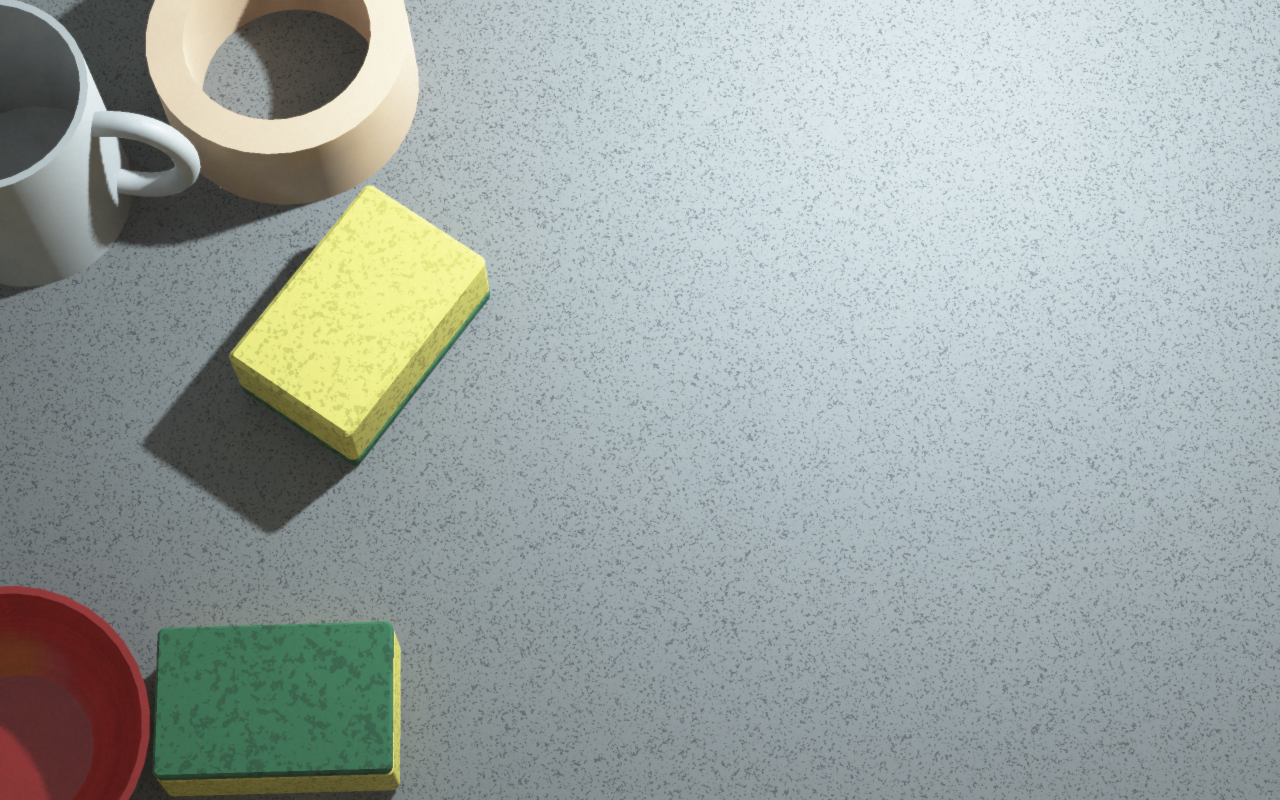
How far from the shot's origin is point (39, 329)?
1.13m

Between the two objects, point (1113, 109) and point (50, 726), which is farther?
point (1113, 109)

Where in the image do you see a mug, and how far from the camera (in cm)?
(83,168), 107.8 cm

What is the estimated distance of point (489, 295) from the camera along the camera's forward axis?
1.12m

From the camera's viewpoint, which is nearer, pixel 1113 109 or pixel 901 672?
pixel 901 672

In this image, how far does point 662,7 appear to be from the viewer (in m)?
1.17

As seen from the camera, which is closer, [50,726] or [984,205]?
[50,726]

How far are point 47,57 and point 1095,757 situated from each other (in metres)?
0.50

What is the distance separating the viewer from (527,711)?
1.07 meters

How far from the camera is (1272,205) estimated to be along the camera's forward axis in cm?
113.7

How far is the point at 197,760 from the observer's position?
1.03m

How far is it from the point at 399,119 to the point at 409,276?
0.263ft

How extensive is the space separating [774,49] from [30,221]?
31.6 centimetres

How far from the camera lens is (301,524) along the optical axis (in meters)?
1.09

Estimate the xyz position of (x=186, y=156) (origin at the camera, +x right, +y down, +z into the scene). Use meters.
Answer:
(-0.177, -0.095, 1.086)

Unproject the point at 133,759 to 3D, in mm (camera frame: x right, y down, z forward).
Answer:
(-189, 134, 1036)

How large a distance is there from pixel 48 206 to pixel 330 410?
0.14 m

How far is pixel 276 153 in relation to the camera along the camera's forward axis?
1.10 meters
